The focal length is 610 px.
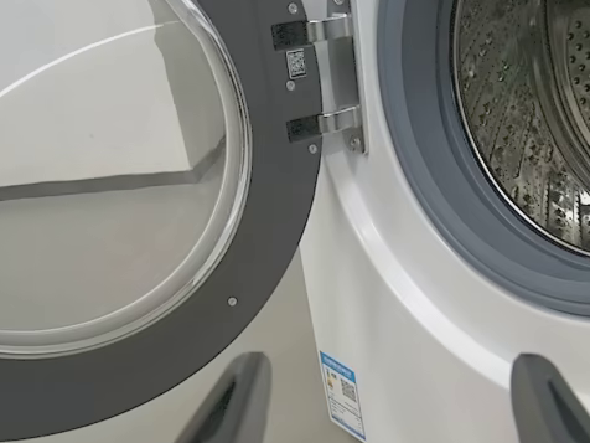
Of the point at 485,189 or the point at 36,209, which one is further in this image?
the point at 485,189

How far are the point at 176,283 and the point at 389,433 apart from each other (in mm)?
322

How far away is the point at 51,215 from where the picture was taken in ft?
1.574

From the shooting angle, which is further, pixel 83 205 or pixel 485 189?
pixel 485 189

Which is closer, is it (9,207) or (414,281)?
(9,207)

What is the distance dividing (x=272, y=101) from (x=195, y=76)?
2.71 inches

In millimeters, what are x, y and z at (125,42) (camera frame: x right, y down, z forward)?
(-117, -122, 469)

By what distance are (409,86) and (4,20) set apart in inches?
11.74

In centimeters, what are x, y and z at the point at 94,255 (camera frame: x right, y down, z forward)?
(-15.7, 2.9, 50.1)

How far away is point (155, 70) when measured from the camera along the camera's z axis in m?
0.483

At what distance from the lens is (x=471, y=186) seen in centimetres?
56.6

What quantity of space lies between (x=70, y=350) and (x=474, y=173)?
1.280ft

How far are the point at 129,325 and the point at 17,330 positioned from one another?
0.271 ft

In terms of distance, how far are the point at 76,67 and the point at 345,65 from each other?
0.732ft

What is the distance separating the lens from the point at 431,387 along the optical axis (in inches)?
23.06

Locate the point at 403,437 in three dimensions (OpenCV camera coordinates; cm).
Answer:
(12.1, 24.6, 66.0)

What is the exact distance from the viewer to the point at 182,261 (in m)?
0.531

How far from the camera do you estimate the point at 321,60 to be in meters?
0.561

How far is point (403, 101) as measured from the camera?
532 mm

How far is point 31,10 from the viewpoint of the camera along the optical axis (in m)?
0.440

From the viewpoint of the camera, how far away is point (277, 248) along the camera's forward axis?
57.3cm
